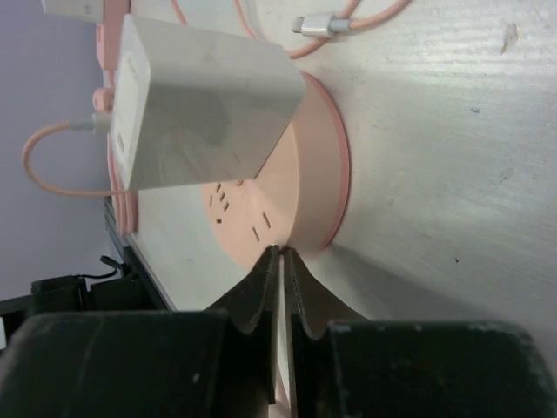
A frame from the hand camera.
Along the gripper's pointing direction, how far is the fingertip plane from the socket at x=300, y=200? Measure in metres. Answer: 0.009 m.
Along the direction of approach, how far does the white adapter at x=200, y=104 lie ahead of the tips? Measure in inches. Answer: 0.4 in.
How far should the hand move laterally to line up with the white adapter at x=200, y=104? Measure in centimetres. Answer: 2.5 cm to the left.
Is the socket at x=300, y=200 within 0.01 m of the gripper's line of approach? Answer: No.
